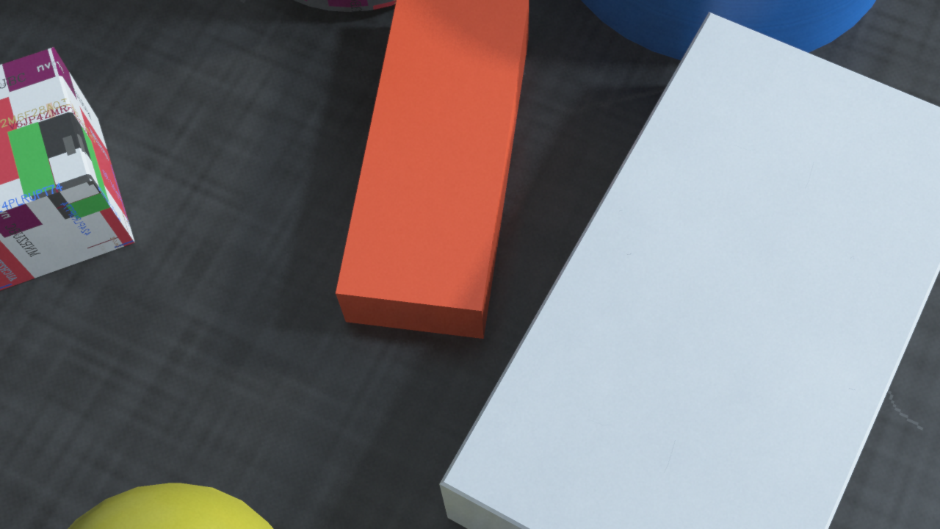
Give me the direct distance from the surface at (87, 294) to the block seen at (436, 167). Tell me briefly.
That's roughly 10.8 cm.
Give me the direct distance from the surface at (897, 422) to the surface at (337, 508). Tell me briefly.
That's roughly 15.1 cm.
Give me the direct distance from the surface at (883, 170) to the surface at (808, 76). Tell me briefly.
That's roughly 3.3 cm.
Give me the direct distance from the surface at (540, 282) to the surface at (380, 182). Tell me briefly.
That's roughly 5.4 cm.
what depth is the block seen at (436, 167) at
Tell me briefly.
That's 32.8 cm.
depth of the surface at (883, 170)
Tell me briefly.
Roughly 30.4 cm.
